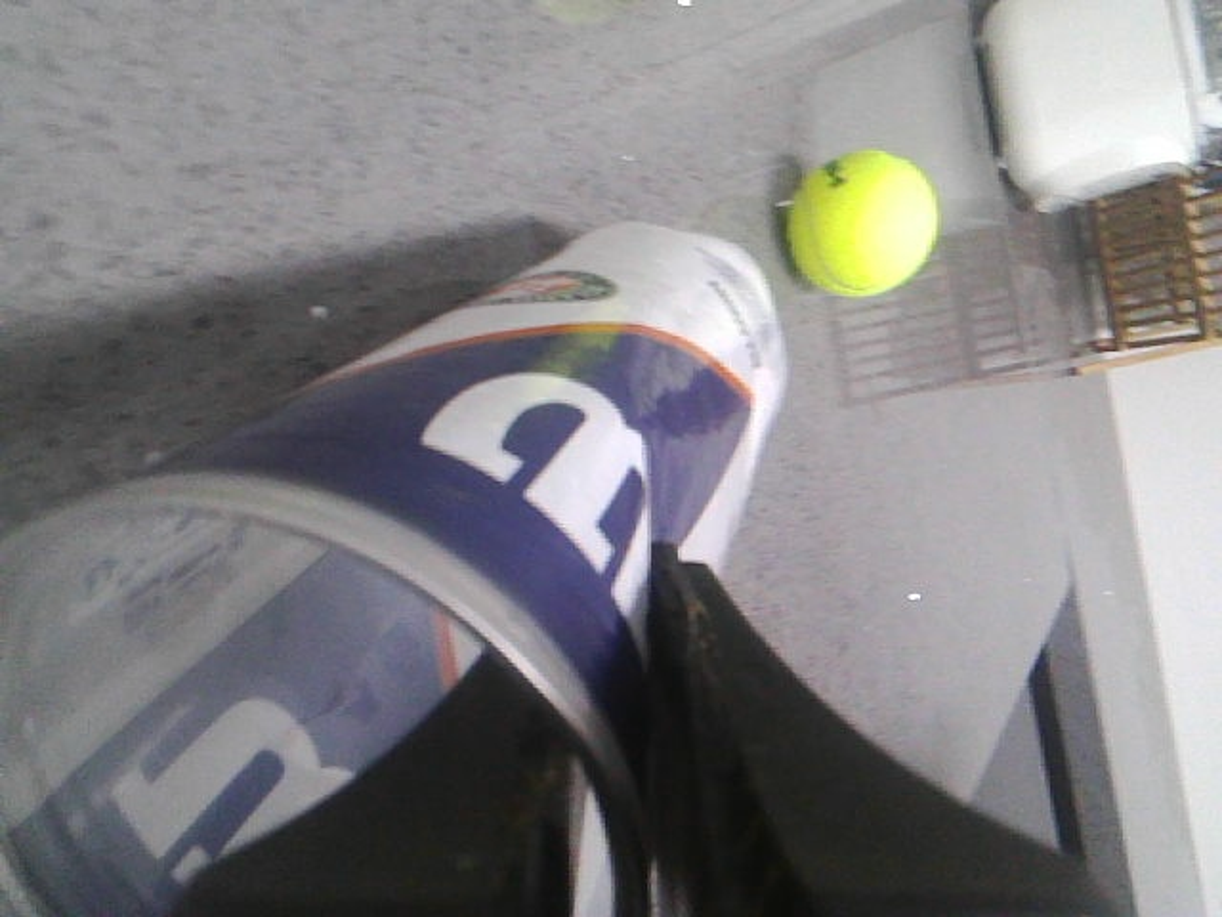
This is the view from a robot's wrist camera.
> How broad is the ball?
6.5 centimeters
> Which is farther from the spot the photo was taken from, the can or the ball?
the ball
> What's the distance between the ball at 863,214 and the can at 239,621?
33.4 centimeters
